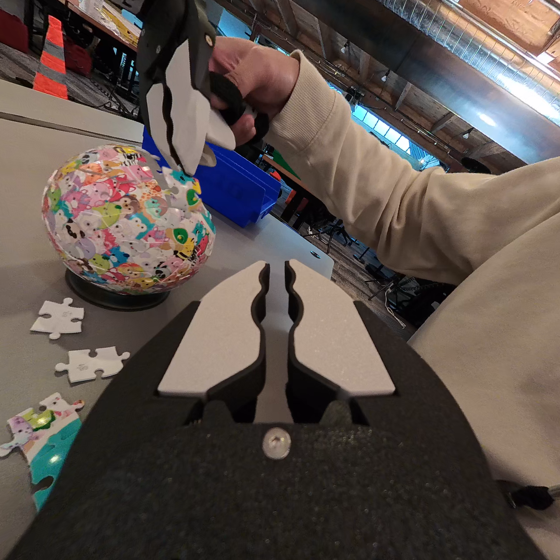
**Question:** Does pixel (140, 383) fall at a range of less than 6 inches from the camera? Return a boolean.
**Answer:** true

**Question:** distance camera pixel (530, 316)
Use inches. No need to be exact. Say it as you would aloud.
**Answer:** nine inches

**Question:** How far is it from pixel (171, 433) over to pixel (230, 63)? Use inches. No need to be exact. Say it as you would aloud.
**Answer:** eleven inches

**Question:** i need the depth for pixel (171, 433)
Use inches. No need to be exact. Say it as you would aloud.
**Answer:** two inches

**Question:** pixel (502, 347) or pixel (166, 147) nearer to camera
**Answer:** pixel (166, 147)

